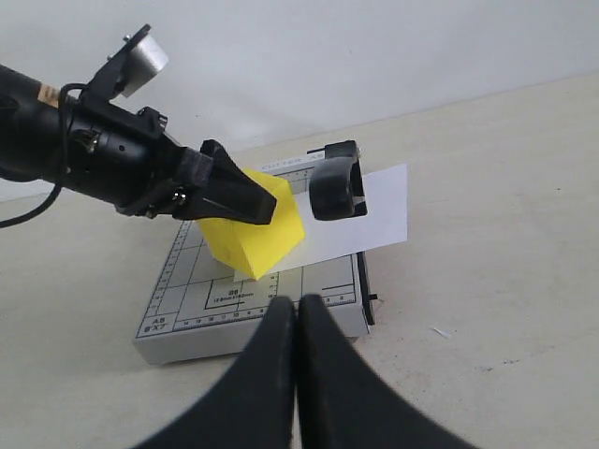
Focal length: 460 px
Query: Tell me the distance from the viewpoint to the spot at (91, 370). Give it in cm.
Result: 39.8cm
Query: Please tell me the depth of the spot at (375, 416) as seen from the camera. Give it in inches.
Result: 2.6in
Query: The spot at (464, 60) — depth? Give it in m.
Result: 0.577m
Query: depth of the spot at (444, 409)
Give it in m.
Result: 0.288m
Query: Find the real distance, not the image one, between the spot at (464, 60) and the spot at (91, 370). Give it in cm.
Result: 53.2cm
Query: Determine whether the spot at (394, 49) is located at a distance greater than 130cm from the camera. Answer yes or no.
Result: no
